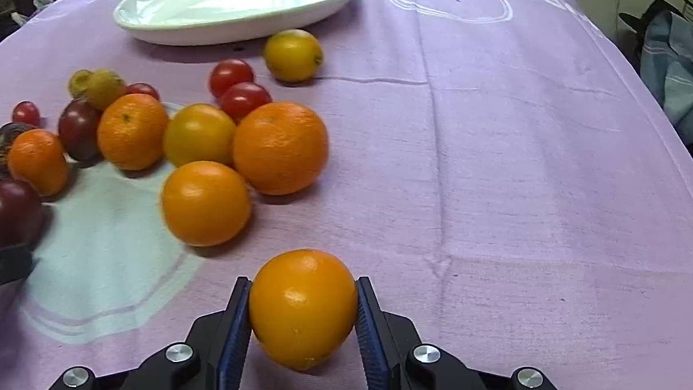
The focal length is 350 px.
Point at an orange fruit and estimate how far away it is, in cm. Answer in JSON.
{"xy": [303, 292], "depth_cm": 10.1}
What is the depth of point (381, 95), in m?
0.221
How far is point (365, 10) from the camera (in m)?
0.309
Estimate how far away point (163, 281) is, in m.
0.145
